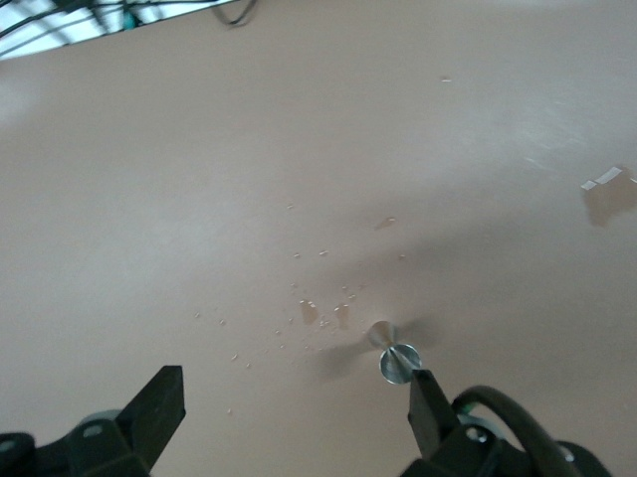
the small metal jigger left/right of gripper: right
the small metal jigger forward separation from fingertips along the approach axis: 28.7 centimeters
